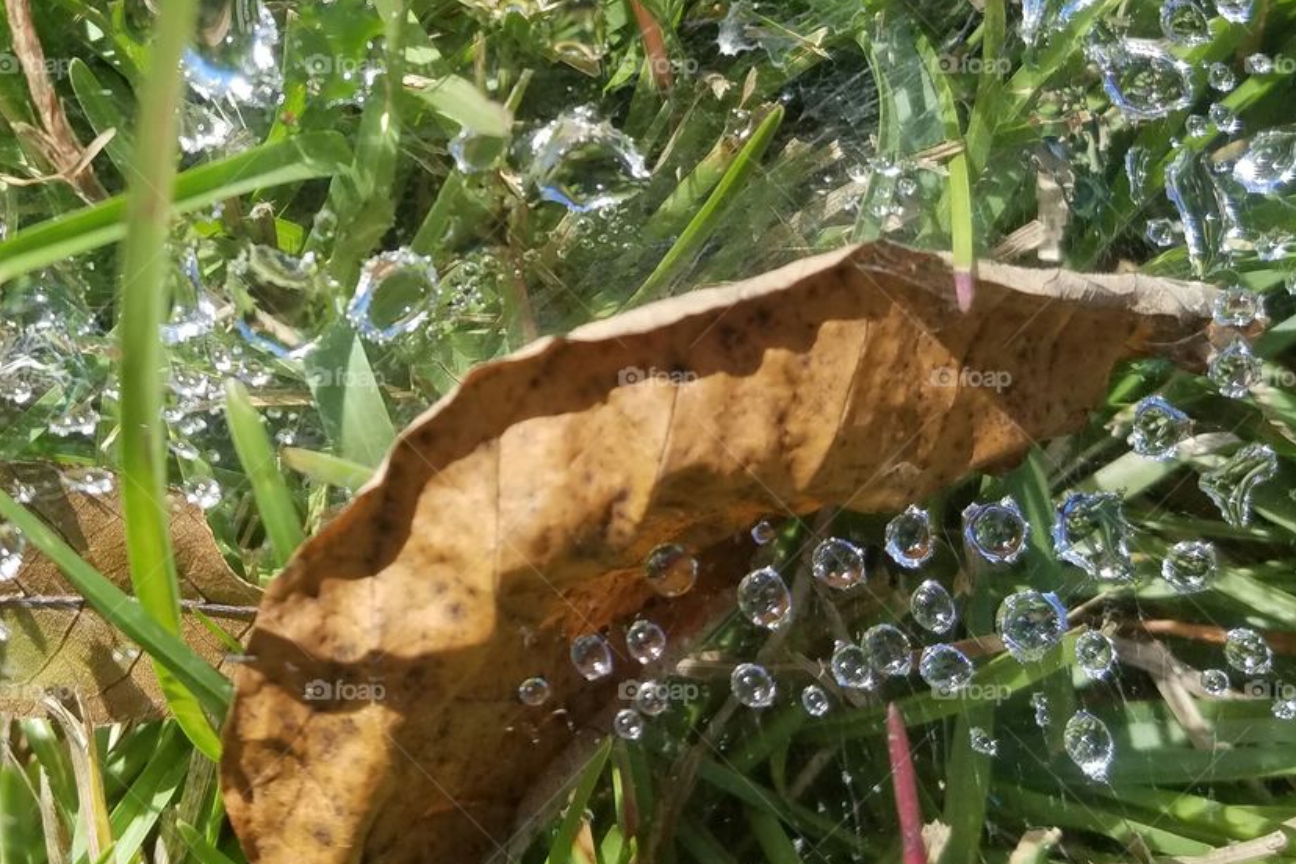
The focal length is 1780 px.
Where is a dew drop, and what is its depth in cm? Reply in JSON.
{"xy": [393, 295], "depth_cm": 13.5}
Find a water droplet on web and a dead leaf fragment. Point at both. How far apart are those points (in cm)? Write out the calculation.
Water droplet on web: at (584, 163), depth ≈ 13.7 cm
Dead leaf fragment: at (583, 536), depth ≈ 11.2 cm
Difference across the image ≈ 2.8 cm
Depth difference = 13.7 - 11.2 = 2.5 cm
Distance = sqrt(difference across the image^2 + depth difference^2) = sqrt(2.8^2 + 2.5^2) = 3.8 cm
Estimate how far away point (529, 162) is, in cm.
13.6
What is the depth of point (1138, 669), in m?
0.14
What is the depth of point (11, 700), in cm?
13.3
